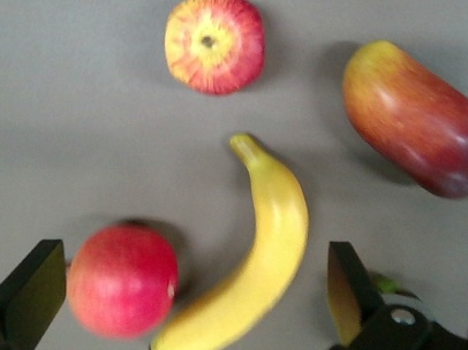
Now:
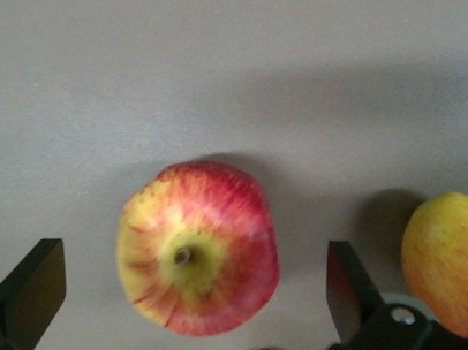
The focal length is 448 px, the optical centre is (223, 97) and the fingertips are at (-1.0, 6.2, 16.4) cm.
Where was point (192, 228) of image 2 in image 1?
[215, 24]
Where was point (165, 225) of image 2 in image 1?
[199, 19]
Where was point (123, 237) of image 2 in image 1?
[171, 23]
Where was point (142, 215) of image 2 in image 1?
[185, 11]
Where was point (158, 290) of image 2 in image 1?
[189, 58]
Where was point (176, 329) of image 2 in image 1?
[195, 86]
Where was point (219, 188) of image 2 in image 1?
[236, 3]
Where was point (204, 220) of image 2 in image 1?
[223, 20]
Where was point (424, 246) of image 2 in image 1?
[357, 68]
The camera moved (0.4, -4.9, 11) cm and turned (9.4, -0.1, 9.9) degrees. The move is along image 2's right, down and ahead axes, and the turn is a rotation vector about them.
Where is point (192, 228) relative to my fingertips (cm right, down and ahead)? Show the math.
Match in image 1: (215, 24)
Lens distortion: small
Without the rotation = (215, 24) rotated by (-9.4, 0.1, -9.9) degrees = (210, 100)
Parallax in y = 100 - 228 = -128 px
Pixels from centre = 100 - 97 = 3 px
Depth = (focal length · move down - pixels from centre · move ahead) / parallax = (448 · (-4.9) - 3 · 11) / (-128) = (-2195.2 - 33) / (-128) = -2228.2 / (-128) = 17.4 cm
Right of the camera = (x - centre x) · depth / focal length = (192 - 223) · 17.4 / 448 = -1.2 cm
Down from the camera = (y - centre y) · depth / focal length = (228 - 97) · 17.4 / 448 = 5.1 cm
From the fingertips = (right, down, depth) - fingertips = (-1.2, 5.1, 17.4) - (-1.0, 6.2, 16.4) = (-0.2, -1.1, 1.0) cm
Between the fingers? maybe
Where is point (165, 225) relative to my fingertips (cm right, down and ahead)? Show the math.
Match in image 1: (199, 19)
Lens distortion: small
Without the rotation = (199, 19) rotated by (-9.4, 0.1, -9.9) degrees = (194, 98)
Parallax in y = 98 - 225 = -127 px
Pixels from centre = 98 - 97 = 1 px
Depth = (focal length · move down - pixels from centre · move ahead) / parallax = (448 · (-4.9) - 1 · 11) / (-127) = (-2195.2 - 11) / (-127) = -2206.2 / (-127) = 17.4 cm
Right of the camera = (x - centre x) · depth / focal length = (165 - 223) · 17.4 / 448 = -2.3 cm
Down from the camera = (y - centre y) · depth / focal length = (225 - 97) · 17.4 / 448 = 5.0 cm
From the fingertips = (right, down, depth) - fingertips = (-2.3, 5.0, 17.4) - (-1.0, 6.2, 16.4) = (-1.3, -1.2, 1.0) cm
Between the fingers? maybe
